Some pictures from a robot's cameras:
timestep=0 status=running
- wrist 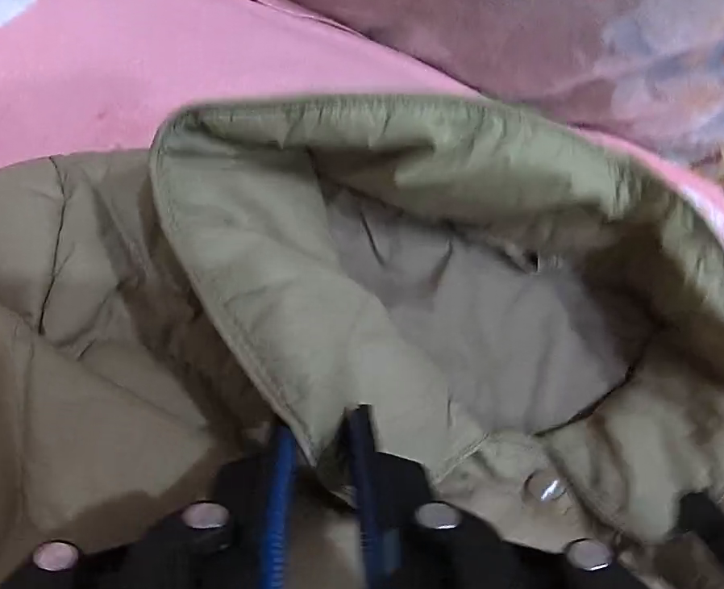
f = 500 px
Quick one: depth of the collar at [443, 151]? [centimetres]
14.2 cm
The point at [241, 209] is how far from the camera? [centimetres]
13.3 cm
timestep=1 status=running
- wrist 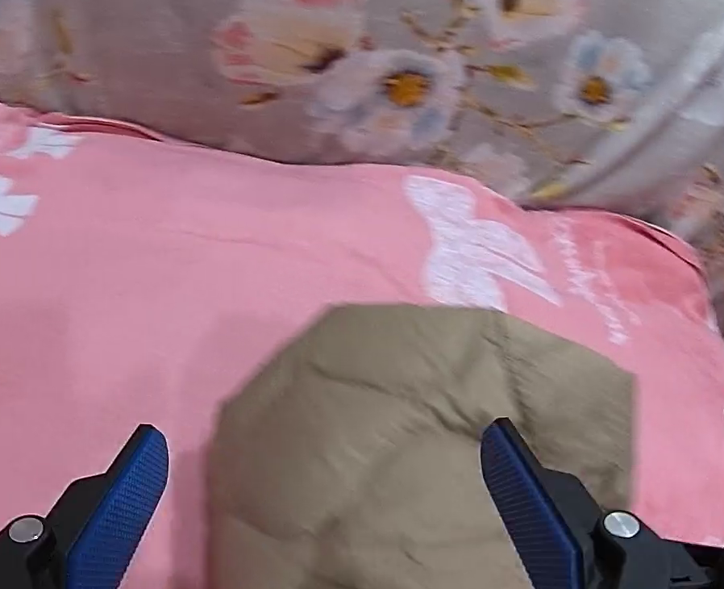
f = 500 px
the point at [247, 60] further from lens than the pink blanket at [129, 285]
yes
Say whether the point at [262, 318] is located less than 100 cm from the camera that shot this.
yes
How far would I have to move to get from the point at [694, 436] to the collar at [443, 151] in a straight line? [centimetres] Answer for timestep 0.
16.2 cm
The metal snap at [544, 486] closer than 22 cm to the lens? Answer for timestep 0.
yes
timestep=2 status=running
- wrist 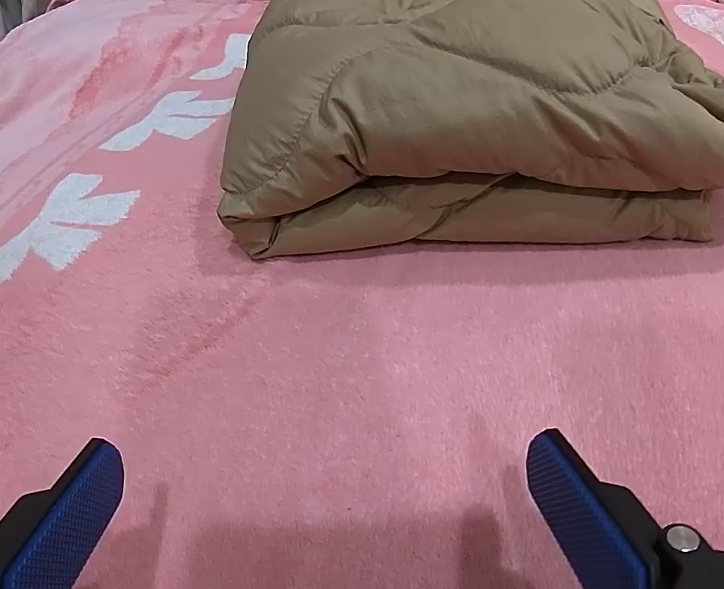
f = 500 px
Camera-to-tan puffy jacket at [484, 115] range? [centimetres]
15.6 cm
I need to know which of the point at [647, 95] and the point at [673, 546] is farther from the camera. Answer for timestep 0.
the point at [647, 95]
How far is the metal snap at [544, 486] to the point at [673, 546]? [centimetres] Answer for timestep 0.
7.0 cm
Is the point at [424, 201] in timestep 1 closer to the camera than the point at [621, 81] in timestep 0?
no
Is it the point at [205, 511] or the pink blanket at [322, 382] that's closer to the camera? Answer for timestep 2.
the point at [205, 511]
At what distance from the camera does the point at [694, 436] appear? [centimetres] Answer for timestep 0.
17.4 cm
